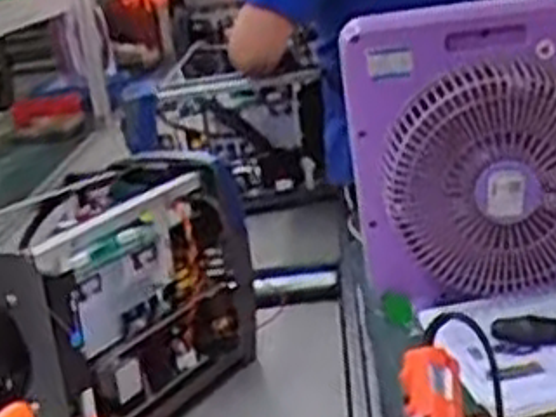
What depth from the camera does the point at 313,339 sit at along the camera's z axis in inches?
51.54

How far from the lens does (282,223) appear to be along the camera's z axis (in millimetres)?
1776

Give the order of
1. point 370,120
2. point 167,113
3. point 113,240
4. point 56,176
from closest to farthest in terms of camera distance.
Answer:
point 113,240
point 370,120
point 167,113
point 56,176

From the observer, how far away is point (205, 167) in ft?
3.826

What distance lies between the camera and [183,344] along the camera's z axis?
1159mm

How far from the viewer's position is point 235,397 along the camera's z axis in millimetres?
1209

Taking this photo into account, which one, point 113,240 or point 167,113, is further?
point 167,113

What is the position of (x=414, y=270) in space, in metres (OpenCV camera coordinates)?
(0.153, 0.069, 1.190)

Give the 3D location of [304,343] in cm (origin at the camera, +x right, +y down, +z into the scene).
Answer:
(3.3, 16.4, 129.7)

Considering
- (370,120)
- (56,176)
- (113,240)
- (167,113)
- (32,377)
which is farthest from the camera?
(56,176)

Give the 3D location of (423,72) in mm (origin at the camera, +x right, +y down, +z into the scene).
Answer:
(157, -147, 1139)

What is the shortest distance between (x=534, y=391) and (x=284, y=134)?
0.939m

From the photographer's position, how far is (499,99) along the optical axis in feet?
3.700

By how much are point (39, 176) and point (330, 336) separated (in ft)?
4.338

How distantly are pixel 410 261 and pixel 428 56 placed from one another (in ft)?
0.752

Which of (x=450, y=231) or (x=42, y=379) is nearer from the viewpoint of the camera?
(x=42, y=379)

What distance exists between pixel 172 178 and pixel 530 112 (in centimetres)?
39.4

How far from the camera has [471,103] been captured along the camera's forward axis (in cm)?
112.5

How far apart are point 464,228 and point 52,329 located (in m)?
0.457

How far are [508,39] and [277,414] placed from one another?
1.672 feet

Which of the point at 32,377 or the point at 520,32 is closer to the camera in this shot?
the point at 32,377

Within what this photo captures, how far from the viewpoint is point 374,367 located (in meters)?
1.169

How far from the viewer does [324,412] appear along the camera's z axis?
1.317m
